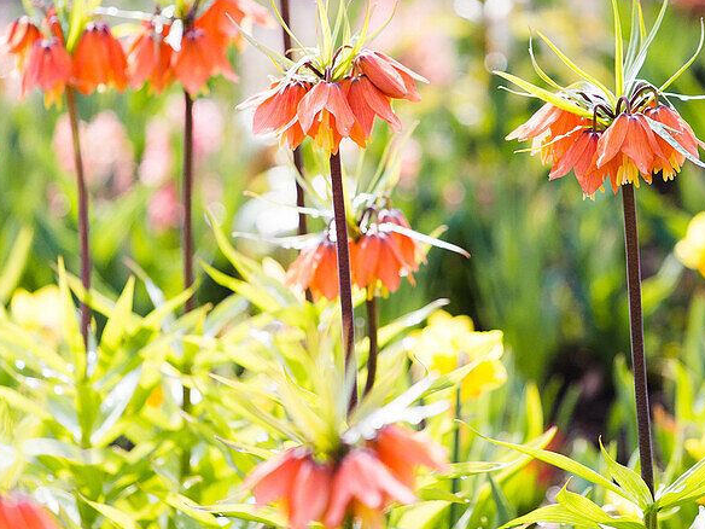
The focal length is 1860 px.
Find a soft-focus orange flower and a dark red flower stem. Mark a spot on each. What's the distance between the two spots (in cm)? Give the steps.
Soft-focus orange flower: at (344, 481), depth ≈ 120.6 cm
Dark red flower stem: at (641, 393), depth ≈ 147.8 cm
Offset across the image ≈ 23.9 cm
Depth offset = 147.8 − 120.6 = 27.2 cm
Distance = √(offset across the image² + depth offset²) = √(23.9² + 27.2²) = 36.2 cm
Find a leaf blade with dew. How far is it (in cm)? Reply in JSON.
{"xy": [617, 42], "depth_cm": 136.5}
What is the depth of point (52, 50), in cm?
171.7
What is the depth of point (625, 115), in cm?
138.5
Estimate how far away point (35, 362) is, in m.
1.830
